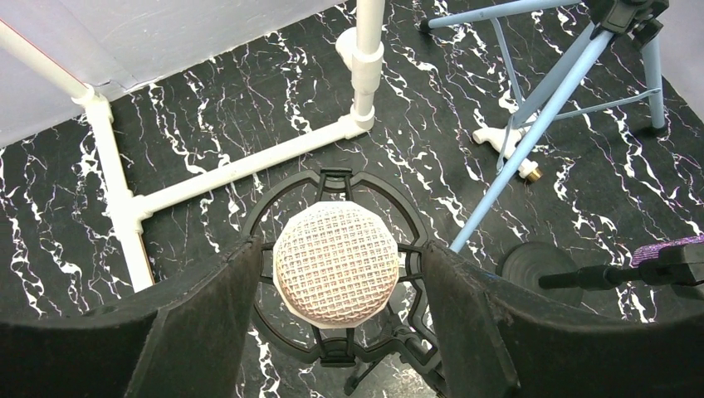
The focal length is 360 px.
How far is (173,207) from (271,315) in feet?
0.700

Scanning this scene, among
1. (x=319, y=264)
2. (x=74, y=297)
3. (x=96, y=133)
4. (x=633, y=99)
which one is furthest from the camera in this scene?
(x=96, y=133)

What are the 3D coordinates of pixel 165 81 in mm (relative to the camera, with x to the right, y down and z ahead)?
(-292, -196, 578)

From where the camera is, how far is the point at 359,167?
1.733ft

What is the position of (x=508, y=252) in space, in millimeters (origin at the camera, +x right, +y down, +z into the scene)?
(221, 68, 485)

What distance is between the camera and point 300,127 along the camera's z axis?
54.8 cm

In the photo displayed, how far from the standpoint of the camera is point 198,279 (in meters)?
0.097

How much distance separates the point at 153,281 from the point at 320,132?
307 millimetres

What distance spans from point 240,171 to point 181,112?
0.155 m

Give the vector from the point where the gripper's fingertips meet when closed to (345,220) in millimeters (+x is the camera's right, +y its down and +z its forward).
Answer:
(2, -11, -26)

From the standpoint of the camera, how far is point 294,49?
1.918 feet

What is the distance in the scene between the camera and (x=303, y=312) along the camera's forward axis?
12.1 cm

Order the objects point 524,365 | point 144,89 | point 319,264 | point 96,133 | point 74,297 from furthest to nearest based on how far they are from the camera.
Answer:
point 144,89, point 96,133, point 74,297, point 319,264, point 524,365

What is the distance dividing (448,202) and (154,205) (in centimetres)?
41.4

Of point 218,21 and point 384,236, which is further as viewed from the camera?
point 218,21

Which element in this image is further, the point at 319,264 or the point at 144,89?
the point at 144,89

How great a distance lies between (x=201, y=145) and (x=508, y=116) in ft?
1.538

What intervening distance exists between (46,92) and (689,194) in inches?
36.06

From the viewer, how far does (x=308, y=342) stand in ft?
1.540

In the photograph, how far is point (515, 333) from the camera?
6.7 cm

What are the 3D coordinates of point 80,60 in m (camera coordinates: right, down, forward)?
(-0.373, -0.200, 0.498)

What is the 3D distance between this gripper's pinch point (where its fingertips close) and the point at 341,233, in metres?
0.028

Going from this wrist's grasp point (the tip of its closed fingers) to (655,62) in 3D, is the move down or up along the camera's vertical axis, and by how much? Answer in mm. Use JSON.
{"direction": "up", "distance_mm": 161}

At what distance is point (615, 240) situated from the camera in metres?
0.488

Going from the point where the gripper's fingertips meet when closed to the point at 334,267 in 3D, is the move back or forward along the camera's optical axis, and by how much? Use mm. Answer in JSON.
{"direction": "back", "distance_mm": 28}

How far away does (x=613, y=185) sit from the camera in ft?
1.666
